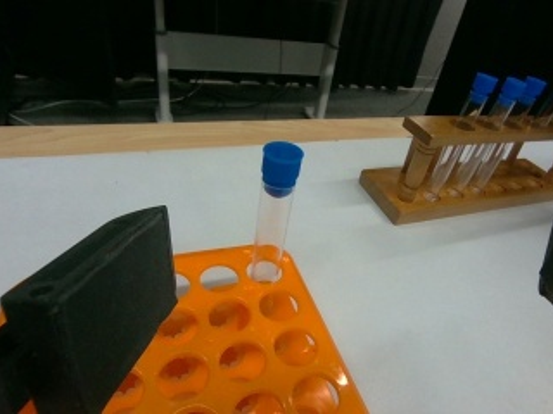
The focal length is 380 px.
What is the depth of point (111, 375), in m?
0.065
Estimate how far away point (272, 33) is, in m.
1.966
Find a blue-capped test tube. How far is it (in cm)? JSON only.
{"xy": [282, 152], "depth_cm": 15.2}
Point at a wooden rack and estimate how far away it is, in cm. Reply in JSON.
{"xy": [521, 185], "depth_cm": 40.2}
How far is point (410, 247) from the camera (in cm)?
30.3
